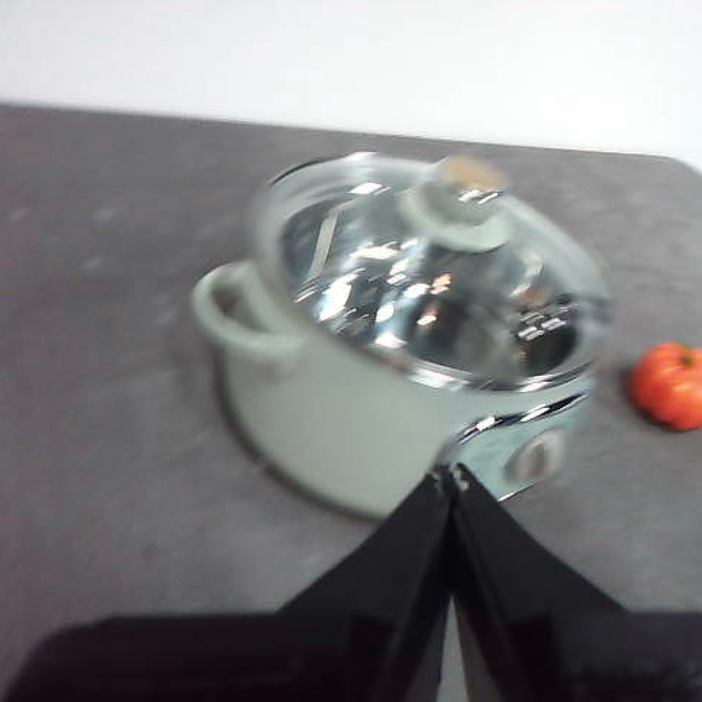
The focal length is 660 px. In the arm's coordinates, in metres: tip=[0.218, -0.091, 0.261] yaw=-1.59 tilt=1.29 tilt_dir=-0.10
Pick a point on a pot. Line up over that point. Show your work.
Pot: pixel (395, 367)
Going straight down, the gripper lands: below the picture
Offset right in the picture ≈ 0.004 m
Offset up in the picture ≈ 0.173 m
Picture right, in the arm's axes = (cos(yaw), sin(yaw)) = (cos(-1.59), sin(-1.59)) = (-0.019, -1.000)
Picture up, in the arm's axes = (-sin(yaw), cos(yaw)) = (1.000, -0.019)
Move = offset right × picture right + offset up × picture up = 0.004 × (-0.019, -1.000) + 0.173 × (1.000, -0.019) = (0.173, -0.007) m
Goal = tip + move = (0.218, -0.091) + (0.173, -0.007) = (0.391, -0.098) m
Distance to move = √(0.173² + (-0.007)²) = 0.173 m
Lined up before the move (within 0.02 m)? 0.173 ≥ 0.02, so no
